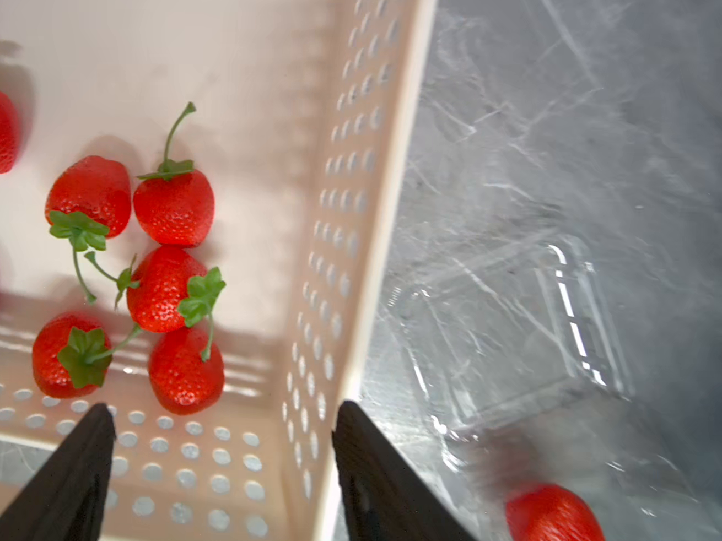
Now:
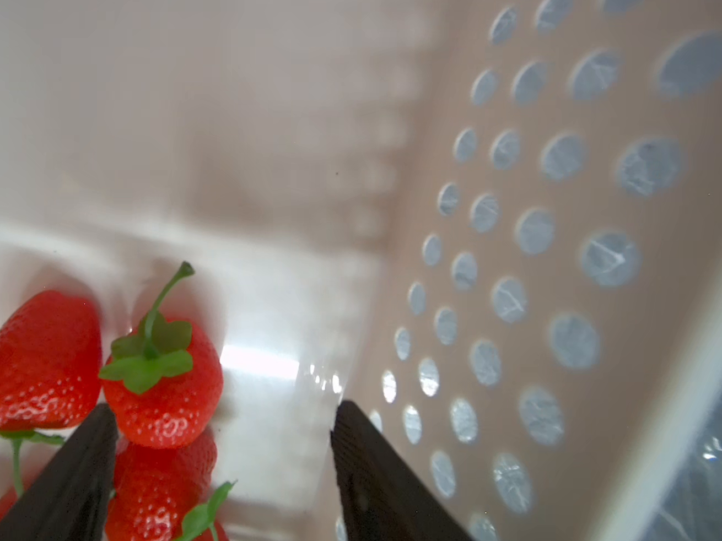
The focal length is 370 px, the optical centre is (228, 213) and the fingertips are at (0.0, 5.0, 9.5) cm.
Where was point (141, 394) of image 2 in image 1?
[159, 187]
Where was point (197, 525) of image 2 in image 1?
[199, 291]
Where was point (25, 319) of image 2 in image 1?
[82, 167]
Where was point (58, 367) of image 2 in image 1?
[103, 194]
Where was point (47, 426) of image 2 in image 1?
[96, 220]
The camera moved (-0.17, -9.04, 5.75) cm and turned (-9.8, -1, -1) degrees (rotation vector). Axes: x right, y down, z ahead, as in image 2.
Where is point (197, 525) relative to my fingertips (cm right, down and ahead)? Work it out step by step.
In image 1: (199, 291)
Lens distortion: small
With the camera's turn undone = (199, 291) rotated by (9.8, 1, 1) degrees = (205, 226)
Parallax in y = 226 - 525 = -299 px
Pixels from centre = 226 - 213 = 13 px
Depth = (focal length * move down - pixels from centre * move ahead) / parallax = (370 * (-9.04) - 13 * 5.75) / (-299) = (-3344.8 - 74.75) / (-299) = -3419.55 / (-299) = 11.4 cm
Right of the camera ≈ -0.9 cm
Down from the camera ≈ 9.0 cm
Offset = (right, down, depth) - fingertips = (-0.9, 9.0, 11.4) - (0.0, 5.0, 9.5) = (-0.9, 4.0, 1.9) cm
If I closed now, would that point be between the fingertips? no
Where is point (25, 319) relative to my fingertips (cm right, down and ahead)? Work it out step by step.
In image 1: (82, 167)
Lens distortion: small
With the camera's turn undone = (82, 167) rotated by (9.8, 1, 1) degrees = (86, 99)
Parallax in y = 99 - 319 = -220 px
Pixels from centre = 99 - 213 = -114 px
Depth = (focal length * move down - pixels from centre * move ahead) / parallax = (370 * (-9.04) - (-114) * 5.75) / (-220) = (-3344.8 - (-655.5)) / (-220) = -2689.3 / (-220) = 12.2 cm
Right of the camera ≈ -6.7 cm
Down from the camera ≈ 3.3 cm
Offset = (right, down, depth) - fingertips = (-6.7, 3.3, 12.2) - (0.0, 5.0, 9.5) = (-6.7, -1.7, 2.7) cm
If I closed now, would that point be between the fingertips? no
